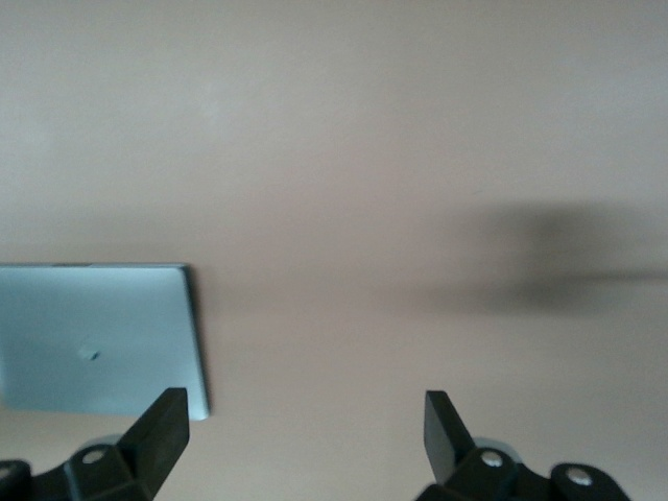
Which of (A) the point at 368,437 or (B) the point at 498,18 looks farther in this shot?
(A) the point at 368,437

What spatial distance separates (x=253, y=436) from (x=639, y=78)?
58.9 centimetres

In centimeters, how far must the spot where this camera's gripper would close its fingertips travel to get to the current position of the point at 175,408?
5.2

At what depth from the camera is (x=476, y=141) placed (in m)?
0.41

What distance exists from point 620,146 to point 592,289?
149 millimetres

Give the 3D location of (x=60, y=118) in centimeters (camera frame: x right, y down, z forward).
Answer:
(-31.6, -15.3, 45.7)

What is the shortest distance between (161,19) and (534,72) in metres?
0.38

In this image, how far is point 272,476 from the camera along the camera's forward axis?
21.44 inches

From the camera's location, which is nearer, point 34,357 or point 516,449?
point 516,449

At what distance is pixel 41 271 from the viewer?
0.50 metres

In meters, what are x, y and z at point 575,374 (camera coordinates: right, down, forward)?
(0.272, 0.139, 0.455)

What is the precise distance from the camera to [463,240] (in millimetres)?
434

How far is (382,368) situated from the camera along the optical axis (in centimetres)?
48.4

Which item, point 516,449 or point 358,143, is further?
point 516,449

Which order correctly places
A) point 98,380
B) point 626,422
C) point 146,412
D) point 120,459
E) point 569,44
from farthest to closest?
point 98,380 > point 626,422 > point 569,44 > point 146,412 > point 120,459

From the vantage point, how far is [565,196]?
1.345ft

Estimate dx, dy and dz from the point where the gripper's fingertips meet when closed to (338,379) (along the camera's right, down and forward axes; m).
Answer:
(0.013, 0.096, 0.331)

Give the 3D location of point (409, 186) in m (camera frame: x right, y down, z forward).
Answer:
(0.077, -0.070, 0.427)

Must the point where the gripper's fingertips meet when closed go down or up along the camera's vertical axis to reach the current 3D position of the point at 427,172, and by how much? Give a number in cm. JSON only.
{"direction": "up", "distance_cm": 14.3}

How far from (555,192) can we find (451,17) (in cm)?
20.2

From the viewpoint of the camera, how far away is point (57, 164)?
47.1 cm

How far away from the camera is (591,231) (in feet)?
1.36

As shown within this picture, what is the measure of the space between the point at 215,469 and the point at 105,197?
1.271ft

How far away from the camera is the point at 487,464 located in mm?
101

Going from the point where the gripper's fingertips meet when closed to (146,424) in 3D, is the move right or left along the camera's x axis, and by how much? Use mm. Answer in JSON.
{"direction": "left", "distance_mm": 47}

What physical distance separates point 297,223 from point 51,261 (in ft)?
1.06

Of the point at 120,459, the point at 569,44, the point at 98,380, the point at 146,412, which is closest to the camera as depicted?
the point at 120,459
